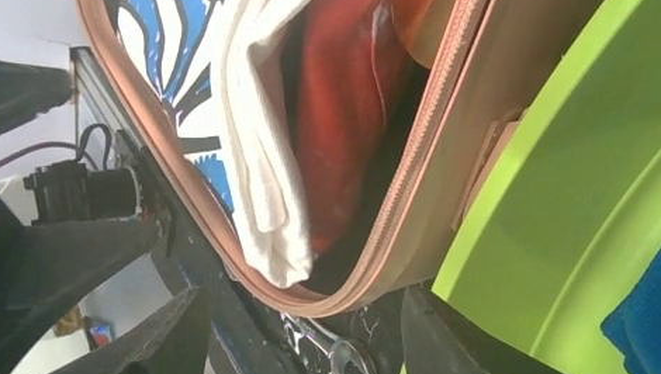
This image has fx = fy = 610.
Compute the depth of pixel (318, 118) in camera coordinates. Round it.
24 centimetres
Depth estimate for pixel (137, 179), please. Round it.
74 centimetres
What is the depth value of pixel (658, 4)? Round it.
16 centimetres
